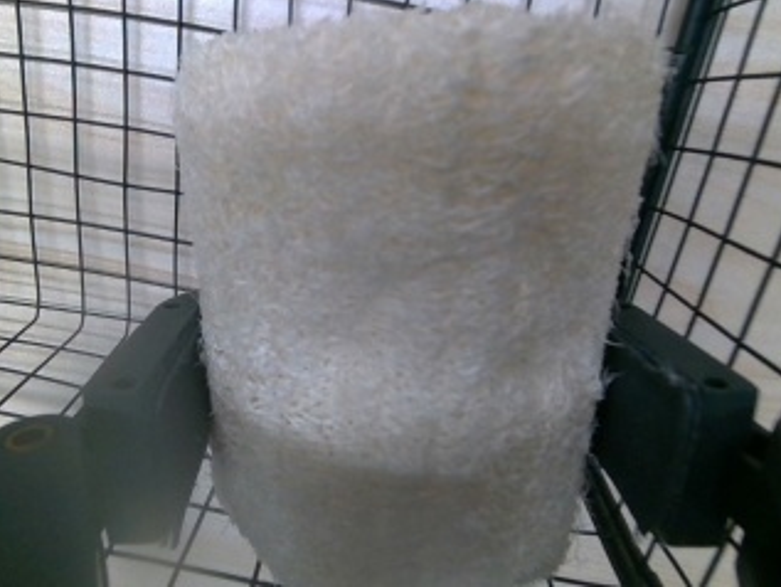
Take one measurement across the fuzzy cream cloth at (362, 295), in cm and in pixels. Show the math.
Actual size ≈ 5.2 cm
Edges: (200, 295), (612, 295)
Size in the image = 612 − 200 = 412 px
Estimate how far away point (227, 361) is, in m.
0.071
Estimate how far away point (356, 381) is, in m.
0.063
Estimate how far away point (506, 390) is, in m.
0.064
